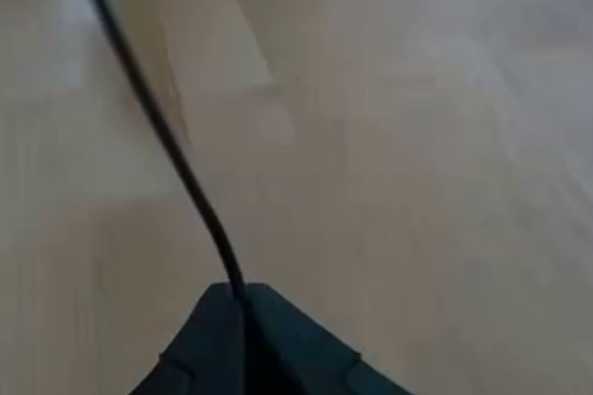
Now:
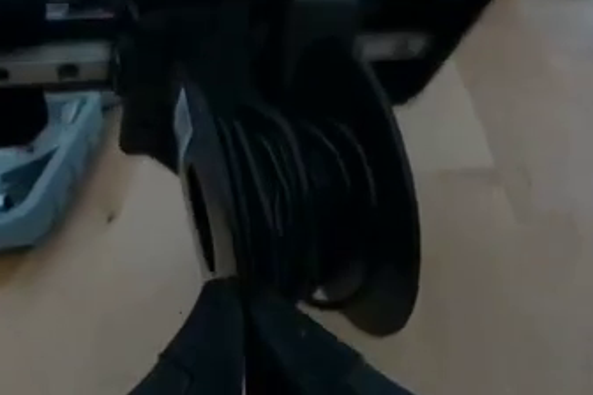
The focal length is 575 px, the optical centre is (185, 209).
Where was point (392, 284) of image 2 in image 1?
moved
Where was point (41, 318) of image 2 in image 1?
out of view
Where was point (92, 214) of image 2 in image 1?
out of view
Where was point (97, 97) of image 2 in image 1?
out of view
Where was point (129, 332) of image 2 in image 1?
out of view
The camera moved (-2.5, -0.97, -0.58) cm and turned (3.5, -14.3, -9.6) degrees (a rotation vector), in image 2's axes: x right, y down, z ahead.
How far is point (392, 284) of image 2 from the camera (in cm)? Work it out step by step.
Same point in image 1: it moved, so can't triangulate
Depth ~ 13.4 cm
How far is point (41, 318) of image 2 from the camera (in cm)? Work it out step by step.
Same point in image 1: out of view, so can't triangulate
Depth ~ 24.6 cm
